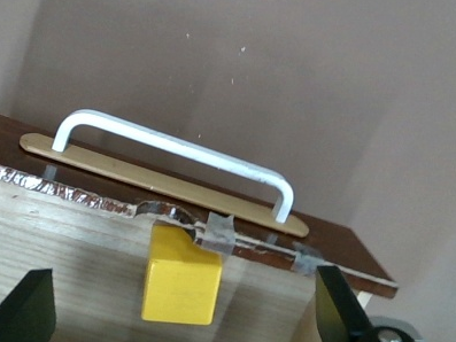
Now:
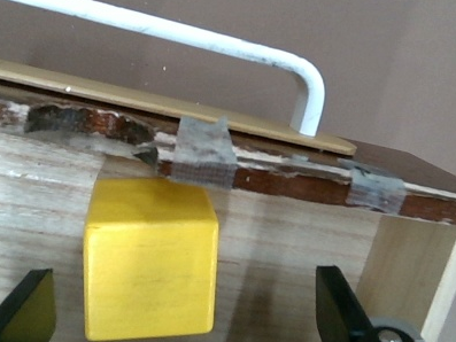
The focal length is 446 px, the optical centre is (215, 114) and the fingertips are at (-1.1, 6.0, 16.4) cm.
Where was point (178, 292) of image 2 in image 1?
[195, 300]
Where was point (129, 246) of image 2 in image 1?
[172, 273]
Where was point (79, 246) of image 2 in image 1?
[136, 261]
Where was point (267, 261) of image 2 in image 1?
[249, 284]
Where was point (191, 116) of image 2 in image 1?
[214, 209]
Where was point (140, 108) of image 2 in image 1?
[188, 201]
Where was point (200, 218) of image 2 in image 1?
[212, 263]
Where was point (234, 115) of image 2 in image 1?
[239, 203]
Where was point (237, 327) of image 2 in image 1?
[226, 323]
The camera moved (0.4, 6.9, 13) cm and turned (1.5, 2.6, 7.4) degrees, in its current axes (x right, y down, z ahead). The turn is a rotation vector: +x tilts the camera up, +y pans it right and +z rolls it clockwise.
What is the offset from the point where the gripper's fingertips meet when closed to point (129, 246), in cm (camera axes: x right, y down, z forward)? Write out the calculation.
Match in image 1: (172, 273)
Lens distortion: small
Without the rotation = (172, 273) rotated by (-1.5, -2.6, -7.4) degrees = (173, 293)
Shift in y = 293 − 246 = 47 px
Pixels from centre = 293 − 114 = 179 px
Depth = (focal length × move down − pixels from centre × move ahead) / shift = (446 × 6.9 − 179 × 13) / 47 = (3077.4 − 2327) / 47 = 750.4 / 47 = 16.0 cm
Right of the camera = (x − centre x) × depth / focal length = (129 − 215) × 16.0 / 446 = -3.1 cm
Down from the camera = (y − centre y) × depth / focal length = (246 − 114) × 16.0 / 446 = 4.7 cm
From the fingertips = (right, down, depth) − fingertips = (-3.1, 4.7, 16.0) − (-1.1, 6.0, 16.4) = (-2.0, -1.3, -0.4) cm
Between the fingers? maybe
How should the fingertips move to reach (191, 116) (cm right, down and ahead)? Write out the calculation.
Match in image 1: (214, 209)
Lens distortion: small
Without the rotation = (214, 209) rotated by (-1.5, -2.6, -7.4) degrees = (207, 222)
Shift in y = 222 − 116 = 106 px
Pixels from centre = 222 − 114 = 108 px
Depth = (focal length × move down − pixels from centre × move ahead) / shift = (446 × 6.9 − 108 × 13) / 106 = (3077.4 − 1404) / 106 = 1673.4 / 106 = 15.8 cm
Right of the camera = (x − centre x) × depth / focal length = (191 − 215) × 15.8 / 446 = -0.9 cm
Down from the camera = (y − centre y) × depth / focal length = (116 − 114) × 15.8 / 446 = 0.1 cm
From the fingertips = (right, down, depth) − fingertips = (-0.9, 0.1, 15.8) − (-1.1, 6.0, 16.4) = (0.2, -5.9, -0.6) cm
Between the fingers? no
